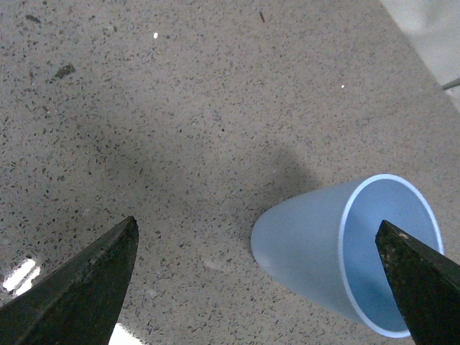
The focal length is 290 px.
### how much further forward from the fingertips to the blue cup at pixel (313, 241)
0.027 metres

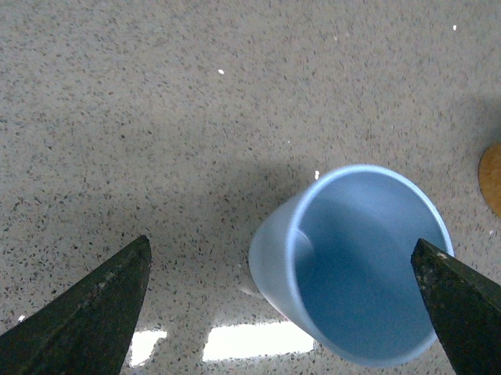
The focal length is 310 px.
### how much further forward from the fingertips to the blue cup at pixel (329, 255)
0.079 metres

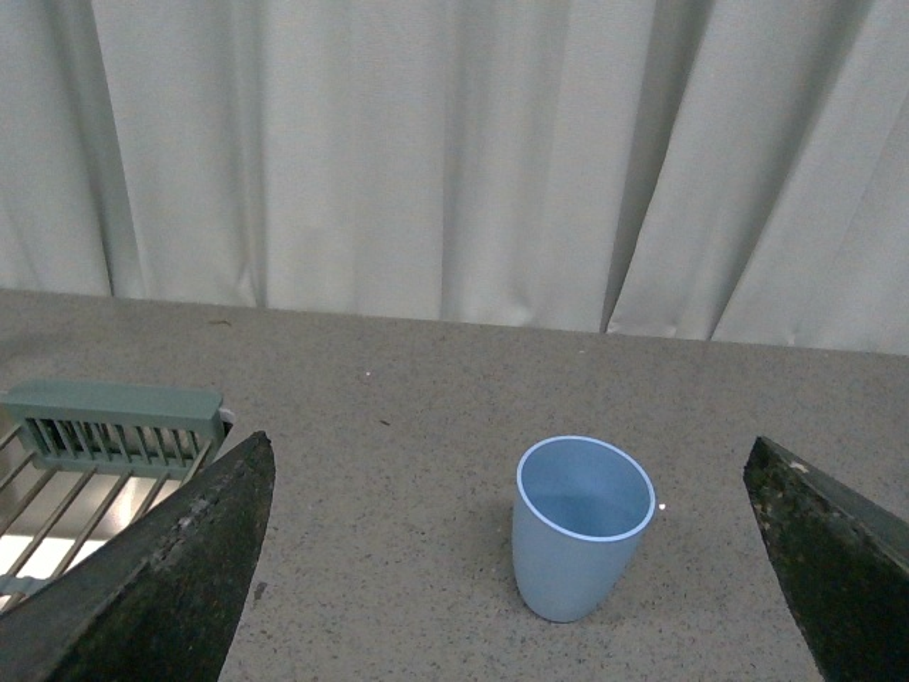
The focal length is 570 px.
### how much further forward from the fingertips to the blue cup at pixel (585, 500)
0.192 metres

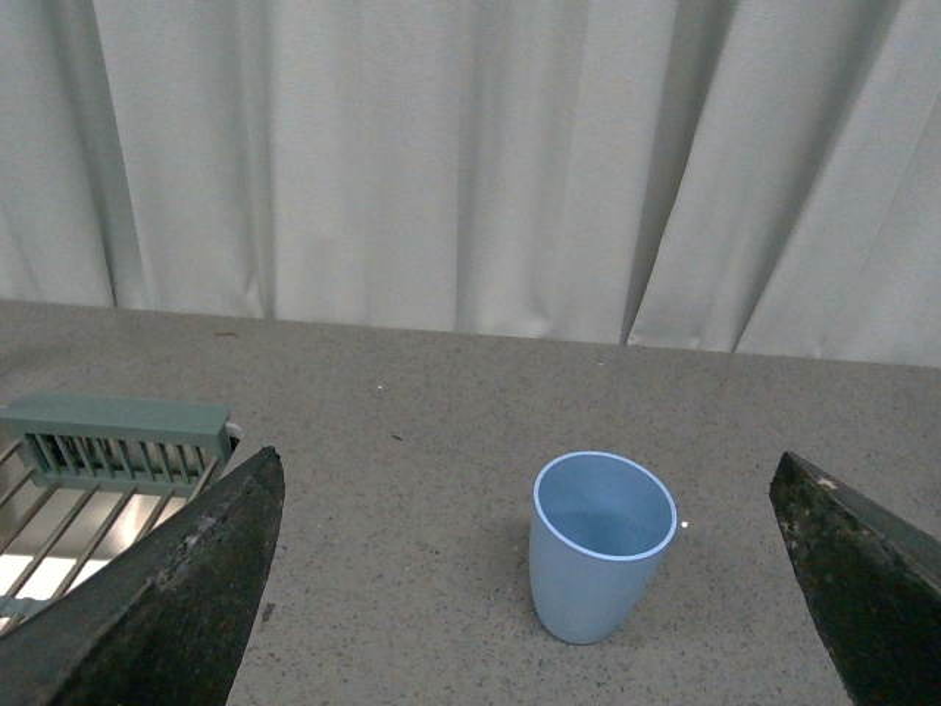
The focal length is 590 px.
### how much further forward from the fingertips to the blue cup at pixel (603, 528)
0.190 metres

